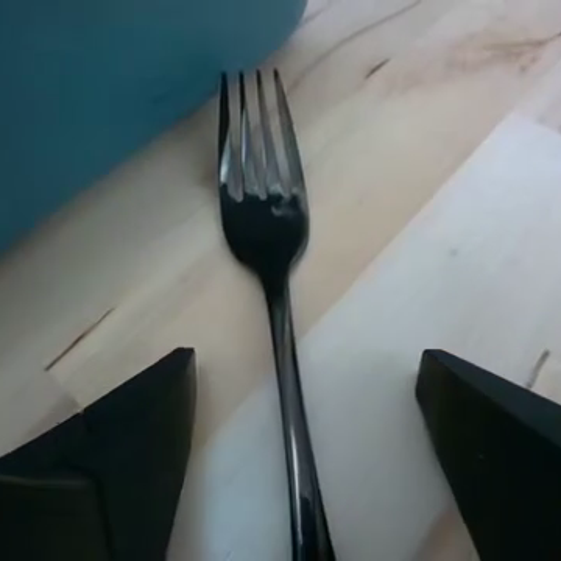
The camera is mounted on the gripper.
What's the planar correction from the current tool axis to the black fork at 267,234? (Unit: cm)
left by 0.9 cm, up by 3.1 cm
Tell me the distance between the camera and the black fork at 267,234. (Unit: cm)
9.7 cm
